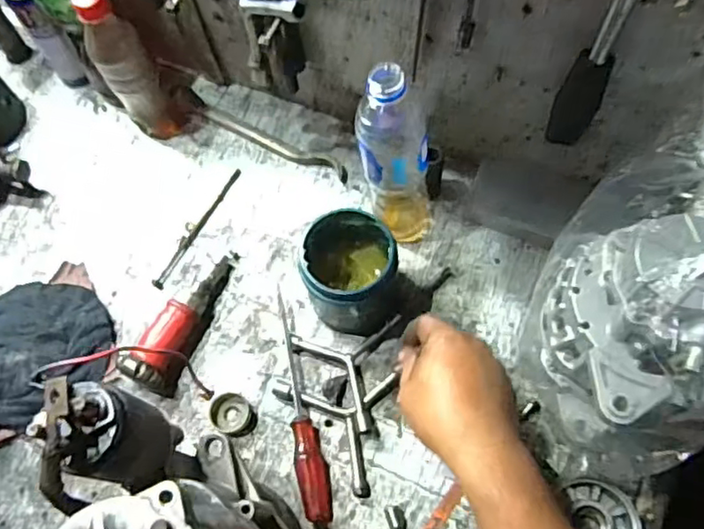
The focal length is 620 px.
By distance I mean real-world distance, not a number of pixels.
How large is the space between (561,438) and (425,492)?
0.132m

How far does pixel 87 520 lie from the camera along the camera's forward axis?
0.267 meters

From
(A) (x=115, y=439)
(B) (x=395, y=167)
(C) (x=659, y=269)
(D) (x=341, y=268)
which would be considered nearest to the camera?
(A) (x=115, y=439)

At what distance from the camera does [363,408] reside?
1.915 feet

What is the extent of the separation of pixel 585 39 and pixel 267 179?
1.202 feet

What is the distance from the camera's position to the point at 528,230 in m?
0.655

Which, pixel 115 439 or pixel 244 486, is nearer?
pixel 115 439

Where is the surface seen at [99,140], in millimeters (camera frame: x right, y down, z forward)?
(-302, -148, 746)

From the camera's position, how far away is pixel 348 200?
0.689m

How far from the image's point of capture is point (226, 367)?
624 mm

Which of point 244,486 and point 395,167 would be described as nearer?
point 244,486

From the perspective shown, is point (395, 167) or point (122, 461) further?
point (395, 167)

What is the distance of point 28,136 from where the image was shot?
75.8cm

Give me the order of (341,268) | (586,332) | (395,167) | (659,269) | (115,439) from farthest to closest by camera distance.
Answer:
(341,268), (395,167), (586,332), (659,269), (115,439)

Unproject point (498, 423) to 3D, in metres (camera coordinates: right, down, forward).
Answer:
(0.106, 0.114, 0.442)

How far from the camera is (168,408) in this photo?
2.022ft

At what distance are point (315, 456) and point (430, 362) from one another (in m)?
0.163

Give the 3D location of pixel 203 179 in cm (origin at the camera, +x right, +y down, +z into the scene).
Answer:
(-17.1, -9.7, 71.5)

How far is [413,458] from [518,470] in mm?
173

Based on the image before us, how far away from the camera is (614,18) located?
428 mm

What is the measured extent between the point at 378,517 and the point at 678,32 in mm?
459

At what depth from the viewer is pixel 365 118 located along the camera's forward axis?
524 millimetres

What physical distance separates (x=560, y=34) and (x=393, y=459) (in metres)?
0.393
